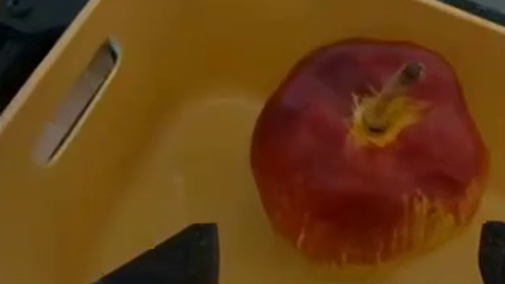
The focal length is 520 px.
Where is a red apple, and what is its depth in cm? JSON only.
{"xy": [370, 153], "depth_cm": 14.2}
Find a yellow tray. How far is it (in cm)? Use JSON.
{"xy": [23, 203], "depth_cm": 14.4}
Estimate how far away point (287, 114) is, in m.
0.148
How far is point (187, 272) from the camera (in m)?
0.084
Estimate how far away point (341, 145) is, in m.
0.142
